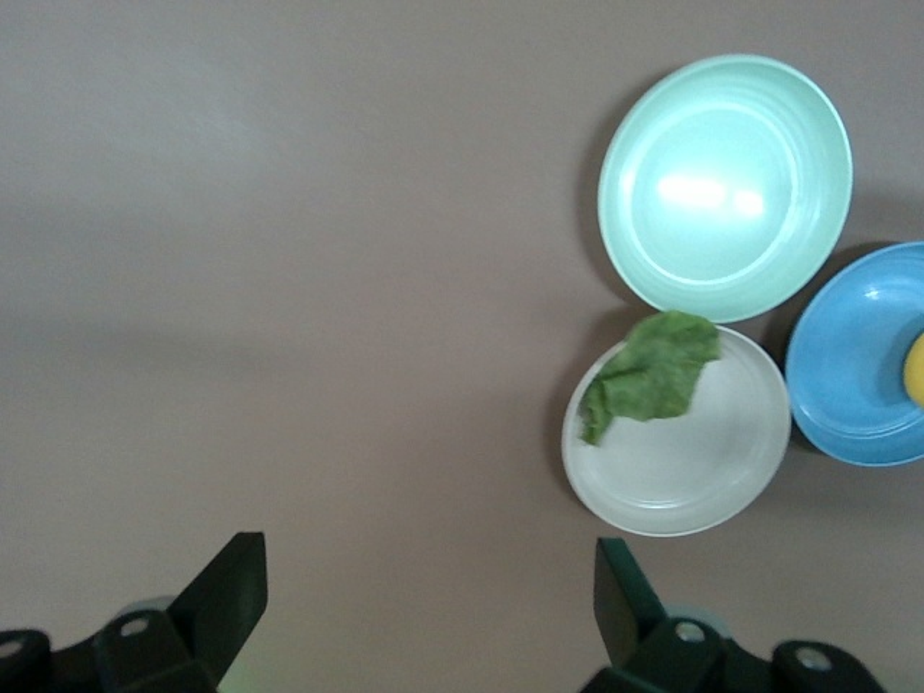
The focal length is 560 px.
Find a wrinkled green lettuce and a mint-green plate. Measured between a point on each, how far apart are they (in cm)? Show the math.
Wrinkled green lettuce: at (646, 383), depth ≈ 46.5 cm
Mint-green plate: at (726, 179), depth ≈ 44.3 cm
Gap across the image ≈ 17.3 cm
Depth gap = 46.5 − 44.3 = 2.2 cm
Total distance = √(gap across the image² + depth gap²) = √(17.3² + 2.2²) = 17.4 cm
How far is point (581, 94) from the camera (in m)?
0.430
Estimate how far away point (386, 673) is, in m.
0.557
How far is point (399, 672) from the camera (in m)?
0.557
